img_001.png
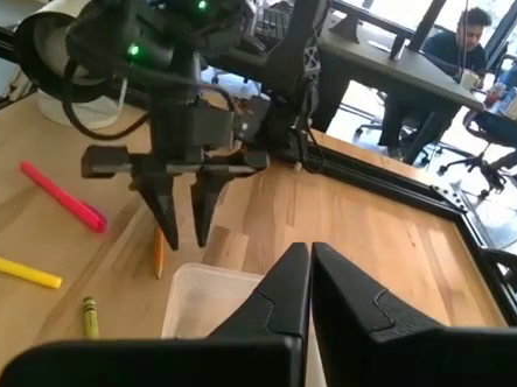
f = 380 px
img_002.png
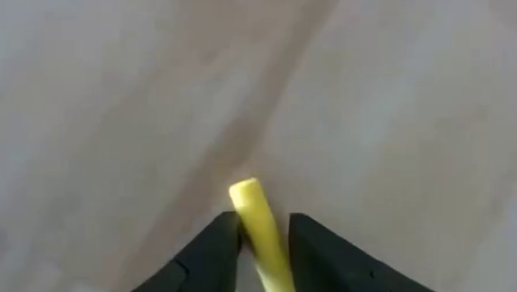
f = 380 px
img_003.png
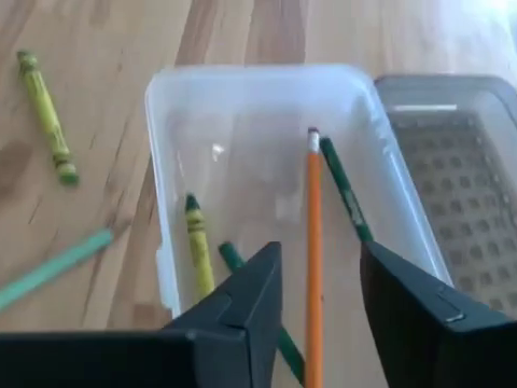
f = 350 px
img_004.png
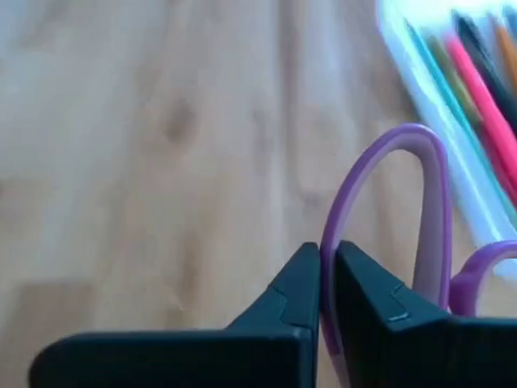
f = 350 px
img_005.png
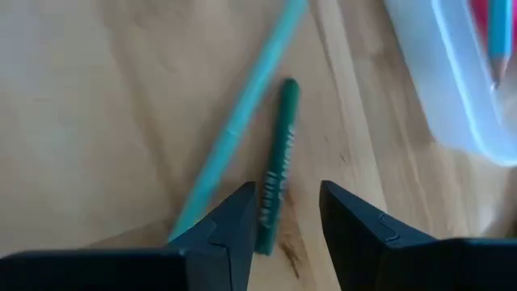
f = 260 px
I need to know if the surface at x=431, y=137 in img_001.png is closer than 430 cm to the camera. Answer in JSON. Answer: {"value": true}
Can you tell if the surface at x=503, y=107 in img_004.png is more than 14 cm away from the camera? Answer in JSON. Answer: {"value": true}
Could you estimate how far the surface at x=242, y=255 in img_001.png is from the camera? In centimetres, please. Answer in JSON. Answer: {"value_cm": 43.1}
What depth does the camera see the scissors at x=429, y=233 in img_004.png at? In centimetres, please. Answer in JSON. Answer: {"value_cm": 11.3}
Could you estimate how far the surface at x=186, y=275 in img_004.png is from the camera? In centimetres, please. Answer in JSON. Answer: {"value_cm": 16.8}
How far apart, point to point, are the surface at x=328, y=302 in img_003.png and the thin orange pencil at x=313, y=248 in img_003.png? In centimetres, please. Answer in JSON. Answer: {"value_cm": 3.0}
